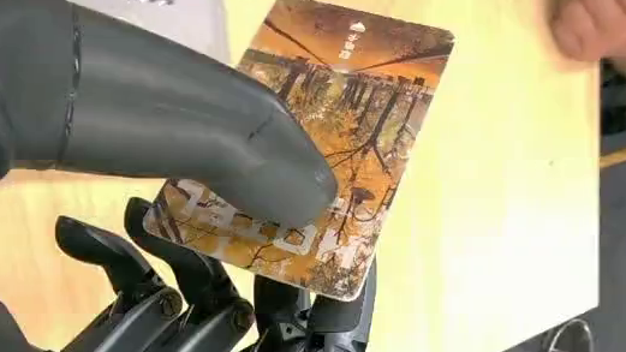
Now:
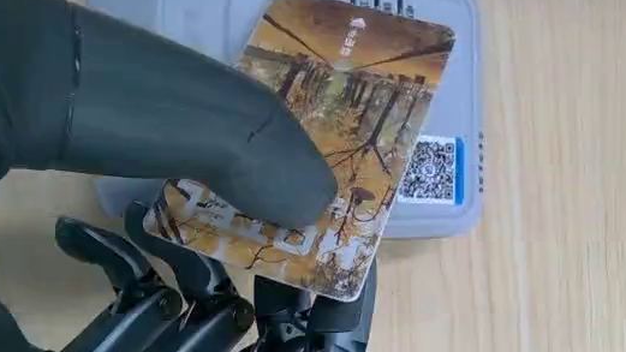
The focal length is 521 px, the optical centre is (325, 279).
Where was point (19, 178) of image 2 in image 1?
out of view
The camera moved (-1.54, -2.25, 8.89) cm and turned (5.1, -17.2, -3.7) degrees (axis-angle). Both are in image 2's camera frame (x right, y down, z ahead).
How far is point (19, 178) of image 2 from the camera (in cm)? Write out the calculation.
Match in image 1: out of view, so can't triangulate
Depth by eye ≈ 16.0 cm
